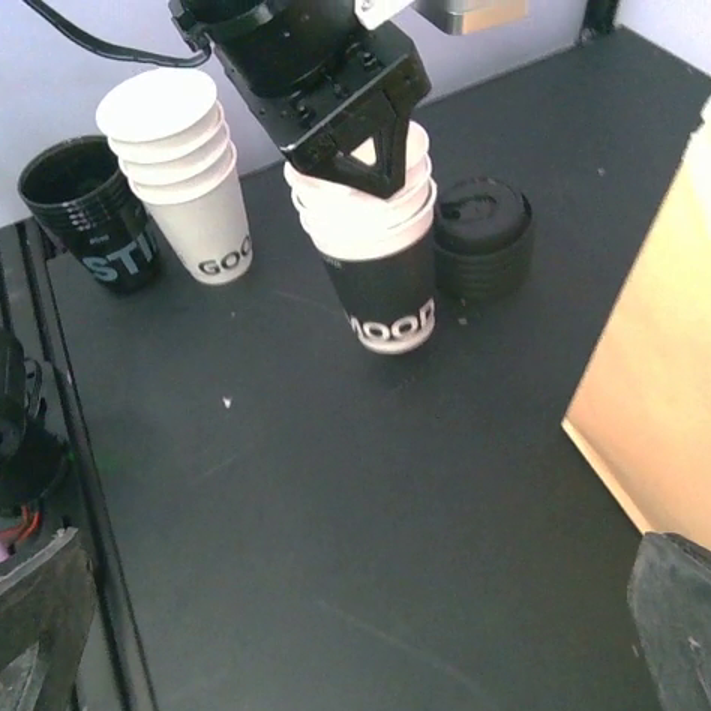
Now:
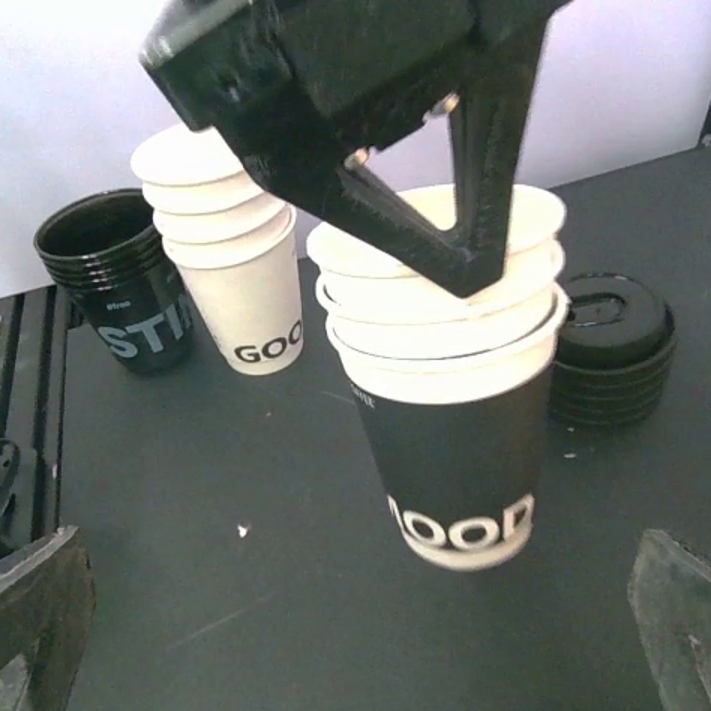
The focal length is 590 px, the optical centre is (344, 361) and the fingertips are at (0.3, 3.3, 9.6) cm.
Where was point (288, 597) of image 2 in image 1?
[269, 442]
